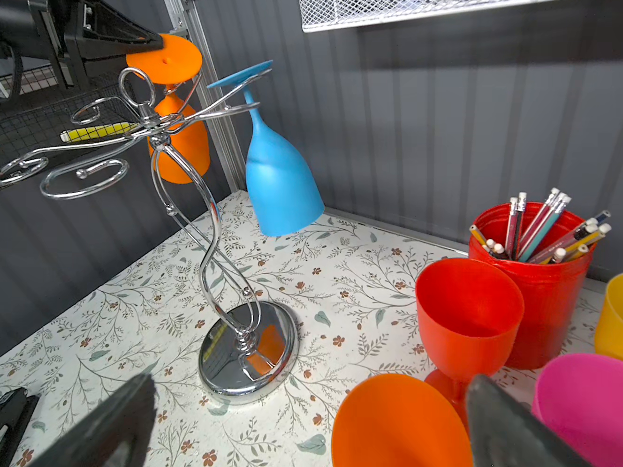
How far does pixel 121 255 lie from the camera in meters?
0.73

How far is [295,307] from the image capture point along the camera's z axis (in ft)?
1.72

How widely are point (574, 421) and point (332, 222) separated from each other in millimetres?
486

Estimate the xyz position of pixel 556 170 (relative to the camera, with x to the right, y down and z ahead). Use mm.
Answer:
(332, -81, 423)

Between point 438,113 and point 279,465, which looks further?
point 438,113

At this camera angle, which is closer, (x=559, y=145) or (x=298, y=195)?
(x=298, y=195)

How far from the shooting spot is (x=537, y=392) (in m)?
0.21

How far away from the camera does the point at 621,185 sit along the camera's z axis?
38.8cm

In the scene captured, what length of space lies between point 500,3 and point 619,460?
33.8 cm

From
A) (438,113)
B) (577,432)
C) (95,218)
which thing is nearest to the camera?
(577,432)

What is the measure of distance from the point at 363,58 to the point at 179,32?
43.7cm

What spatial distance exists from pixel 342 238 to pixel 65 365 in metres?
0.51

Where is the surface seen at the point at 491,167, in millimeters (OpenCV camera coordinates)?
(273, -95, 473)

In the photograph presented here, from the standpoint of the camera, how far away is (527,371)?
1.238ft

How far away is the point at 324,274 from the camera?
565mm

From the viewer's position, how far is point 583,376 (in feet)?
0.73

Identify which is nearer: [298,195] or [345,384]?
[298,195]

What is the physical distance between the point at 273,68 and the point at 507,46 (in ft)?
1.39

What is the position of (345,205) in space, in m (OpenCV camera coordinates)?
(0.076, -0.063, 0.726)

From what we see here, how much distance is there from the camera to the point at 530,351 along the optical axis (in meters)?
0.36

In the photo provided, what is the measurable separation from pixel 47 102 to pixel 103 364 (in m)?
0.44

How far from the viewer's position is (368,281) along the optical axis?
0.53 m

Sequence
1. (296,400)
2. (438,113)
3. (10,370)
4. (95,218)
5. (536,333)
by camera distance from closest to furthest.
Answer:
(536,333) → (296,400) → (438,113) → (10,370) → (95,218)
